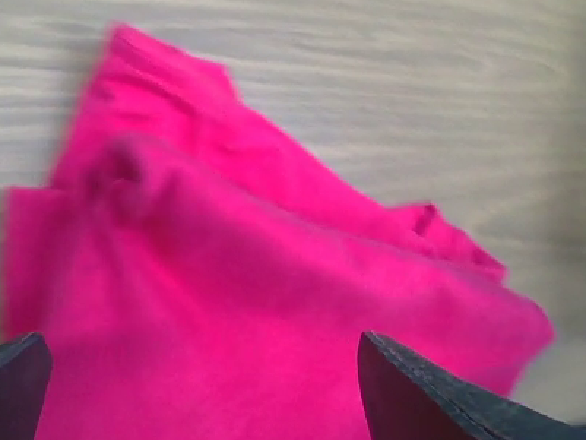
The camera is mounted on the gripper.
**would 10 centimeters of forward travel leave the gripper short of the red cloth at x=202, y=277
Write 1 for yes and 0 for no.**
0

